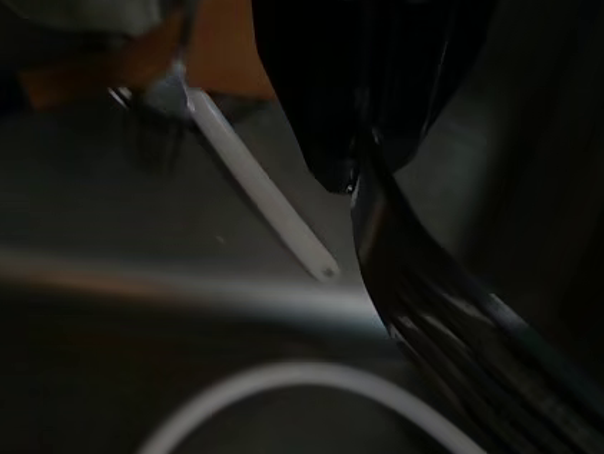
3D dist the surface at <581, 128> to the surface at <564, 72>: 1.2 inches.
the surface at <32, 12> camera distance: 10.3 inches.
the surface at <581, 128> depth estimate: 12.3 inches.
